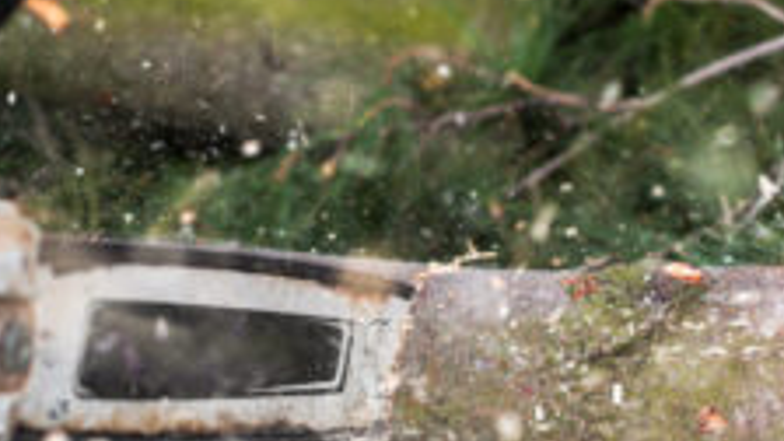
1. How far away does the bare branch at (743, 61) sit from the point where this was shot? A rough figure will do.
approximately 925 mm
2. Depth of the tree log at (239, 19) from the viewer? A rough figure will do.
approximately 924 mm
